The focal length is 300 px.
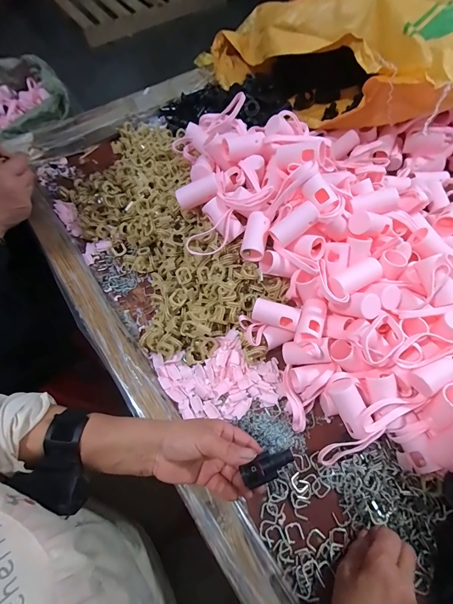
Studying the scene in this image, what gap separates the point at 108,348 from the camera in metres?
0.41

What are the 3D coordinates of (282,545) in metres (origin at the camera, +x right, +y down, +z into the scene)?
(0.061, 0.266, 0.324)

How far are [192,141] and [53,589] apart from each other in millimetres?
575

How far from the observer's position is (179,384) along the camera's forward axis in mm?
394

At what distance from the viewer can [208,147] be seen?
441mm

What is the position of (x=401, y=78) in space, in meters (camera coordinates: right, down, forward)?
(0.238, -0.303, 0.402)

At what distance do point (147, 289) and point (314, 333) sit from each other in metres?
0.26

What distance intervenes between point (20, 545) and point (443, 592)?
1.284 feet

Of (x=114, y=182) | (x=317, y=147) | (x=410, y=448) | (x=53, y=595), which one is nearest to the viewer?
(x=53, y=595)

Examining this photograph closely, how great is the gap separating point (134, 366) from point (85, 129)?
1.667 ft

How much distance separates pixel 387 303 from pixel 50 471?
41.6cm

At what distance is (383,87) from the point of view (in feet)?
1.51

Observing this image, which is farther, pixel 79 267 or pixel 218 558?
pixel 79 267

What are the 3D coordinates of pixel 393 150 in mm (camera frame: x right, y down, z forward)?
(312, -282, 552)

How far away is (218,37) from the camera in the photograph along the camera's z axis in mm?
630

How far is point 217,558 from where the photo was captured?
307 millimetres

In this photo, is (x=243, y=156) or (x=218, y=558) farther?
(x=243, y=156)

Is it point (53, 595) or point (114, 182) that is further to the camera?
point (114, 182)

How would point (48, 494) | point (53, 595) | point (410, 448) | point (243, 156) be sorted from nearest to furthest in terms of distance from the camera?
point (53, 595) < point (48, 494) < point (410, 448) < point (243, 156)

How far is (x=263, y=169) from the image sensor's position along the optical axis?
1.440 ft

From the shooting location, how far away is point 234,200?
39.6 centimetres

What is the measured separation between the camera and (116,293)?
462 mm

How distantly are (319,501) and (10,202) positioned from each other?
1.934ft
